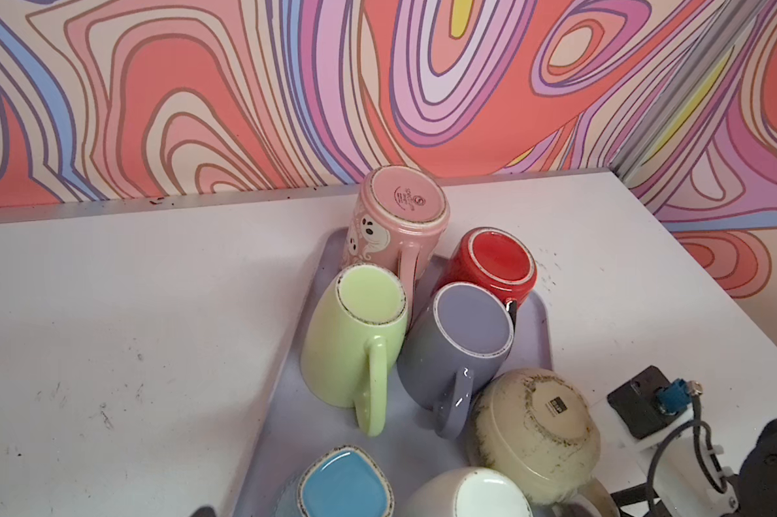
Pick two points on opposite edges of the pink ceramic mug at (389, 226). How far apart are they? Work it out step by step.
Real size: about 7.7 cm
Opposite edges: (354, 210), (434, 247)
Size in pixels = sqrt((434 - 354)^2 + (247 - 210)^2) = 88 px
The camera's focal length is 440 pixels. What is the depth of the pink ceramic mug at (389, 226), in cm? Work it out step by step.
Depth = focal length * real size / size in pixels = 440 * 7.7 / 88 = 38.5 cm
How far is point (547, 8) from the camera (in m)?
0.54
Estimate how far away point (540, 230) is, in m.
0.63
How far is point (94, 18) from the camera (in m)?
0.36
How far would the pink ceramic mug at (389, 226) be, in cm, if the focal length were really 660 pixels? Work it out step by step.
Depth = focal length * real size / size in pixels = 660 * 7.7 / 88 = 57.8 cm
